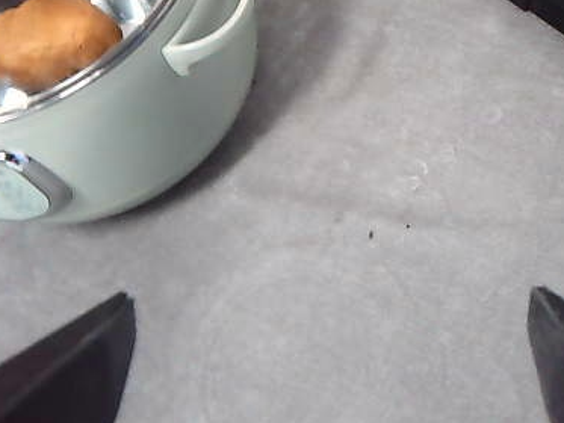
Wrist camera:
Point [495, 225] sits 41.4 cm from the camera.
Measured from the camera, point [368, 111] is 47.5 cm away.
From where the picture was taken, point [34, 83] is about 47.3 cm away.
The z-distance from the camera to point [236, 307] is 43.3 cm.
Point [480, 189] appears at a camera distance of 42.7 cm.
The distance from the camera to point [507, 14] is 48.3 cm.
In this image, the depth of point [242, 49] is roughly 43.8 cm.
